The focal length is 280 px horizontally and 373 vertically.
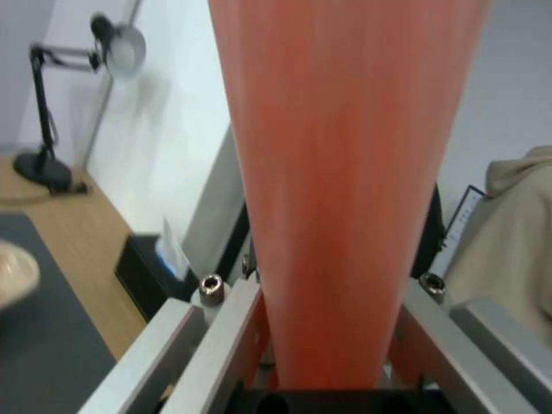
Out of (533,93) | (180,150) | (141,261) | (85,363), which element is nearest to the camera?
(85,363)

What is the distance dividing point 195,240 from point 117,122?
0.422 metres

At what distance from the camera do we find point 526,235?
2.327ft

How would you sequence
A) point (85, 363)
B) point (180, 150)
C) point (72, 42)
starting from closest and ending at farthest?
1. point (85, 363)
2. point (180, 150)
3. point (72, 42)

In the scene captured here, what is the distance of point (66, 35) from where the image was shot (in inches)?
43.07

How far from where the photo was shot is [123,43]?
2.547 ft

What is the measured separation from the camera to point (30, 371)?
0.448 metres

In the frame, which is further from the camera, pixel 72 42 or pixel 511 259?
pixel 72 42

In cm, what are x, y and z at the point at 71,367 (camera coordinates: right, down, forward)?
(-36.1, 21.3, 48.6)

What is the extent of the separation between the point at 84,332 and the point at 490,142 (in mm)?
2620

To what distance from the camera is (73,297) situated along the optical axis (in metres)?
0.580

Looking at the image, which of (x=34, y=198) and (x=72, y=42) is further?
(x=72, y=42)

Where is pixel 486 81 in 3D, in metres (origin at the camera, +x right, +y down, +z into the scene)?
(1.625, -0.723, 2.154)

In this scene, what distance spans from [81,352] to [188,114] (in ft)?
1.732

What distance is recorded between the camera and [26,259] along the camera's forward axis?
508mm

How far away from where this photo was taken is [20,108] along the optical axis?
1.226 meters

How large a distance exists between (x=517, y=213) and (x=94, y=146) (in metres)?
1.350

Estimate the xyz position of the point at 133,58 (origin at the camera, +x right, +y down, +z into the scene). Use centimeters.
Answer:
(-42.8, -32.9, 82.9)

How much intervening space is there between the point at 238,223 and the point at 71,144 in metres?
0.702

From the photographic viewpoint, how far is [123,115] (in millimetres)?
953

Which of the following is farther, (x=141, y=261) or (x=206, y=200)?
(x=206, y=200)

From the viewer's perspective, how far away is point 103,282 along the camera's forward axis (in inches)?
25.97

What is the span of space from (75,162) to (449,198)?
2441 mm
